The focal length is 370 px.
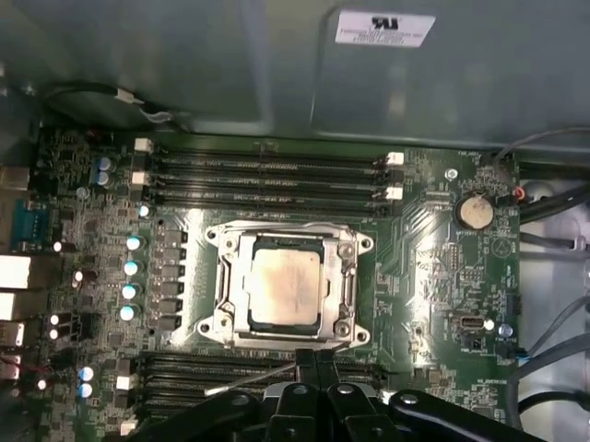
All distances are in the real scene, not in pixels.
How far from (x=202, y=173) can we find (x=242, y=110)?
1.85 inches

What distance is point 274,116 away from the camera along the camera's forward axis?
7.99 inches

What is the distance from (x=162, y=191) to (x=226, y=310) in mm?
82

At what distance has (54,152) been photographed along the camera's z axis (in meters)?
0.227

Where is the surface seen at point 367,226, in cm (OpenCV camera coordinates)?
(4.6, 0.1, 22.5)

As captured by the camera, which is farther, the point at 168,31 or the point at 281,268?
the point at 281,268

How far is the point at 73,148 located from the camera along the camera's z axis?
8.96 inches

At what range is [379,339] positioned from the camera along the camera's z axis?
0.219 meters

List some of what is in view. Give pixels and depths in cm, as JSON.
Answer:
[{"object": "cpu cover", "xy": [344, 287], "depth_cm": 21.6}, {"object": "silver-grey cpu", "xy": [283, 287], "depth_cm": 21.3}, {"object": "thin metal locking lever", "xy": [265, 375], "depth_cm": 21.0}]

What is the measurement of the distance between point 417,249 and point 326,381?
4.88 inches

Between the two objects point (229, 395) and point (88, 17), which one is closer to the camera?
point (229, 395)

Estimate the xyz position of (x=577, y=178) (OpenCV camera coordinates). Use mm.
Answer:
(191, -32, 243)

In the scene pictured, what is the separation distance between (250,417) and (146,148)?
162 mm

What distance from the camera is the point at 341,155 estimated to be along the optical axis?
0.227m

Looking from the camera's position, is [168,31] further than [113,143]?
No

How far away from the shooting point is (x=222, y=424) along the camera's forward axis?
0.317ft

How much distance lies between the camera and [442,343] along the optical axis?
0.720 feet

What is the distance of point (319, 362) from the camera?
143mm
